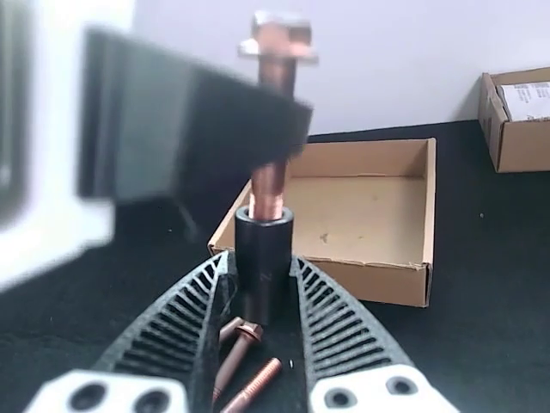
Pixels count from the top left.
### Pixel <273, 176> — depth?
Somewhere near 11.7 centimeters.

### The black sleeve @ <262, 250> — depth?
Somewhere near 12.2 centimeters.

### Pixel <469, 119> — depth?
Somewhere near 44.1 centimeters.

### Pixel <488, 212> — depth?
Somewhere near 31.7 centimeters.

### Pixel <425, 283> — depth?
Somewhere near 24.5 centimeters.

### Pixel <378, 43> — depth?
Somewhere near 41.7 centimeters.

